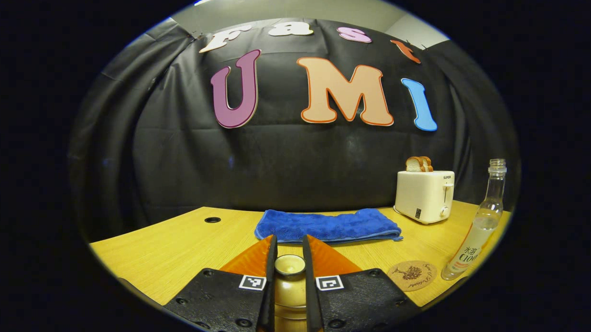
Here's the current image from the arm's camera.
For the surface at (370, 105) versus the surface at (202, 187), the deeper object is the surface at (202, 187).
Seen from the camera, of the surface at (268, 101) and the surface at (244, 228) the further one is the surface at (268, 101).
The surface at (370, 105) lies at a distance from the surface at (268, 101) of about 35.7 cm.
From the surface at (309, 115) to the surface at (397, 183) it is 40.6 cm.
Along the camera's viewing axis, the surface at (405, 186) is 40.3 cm out.
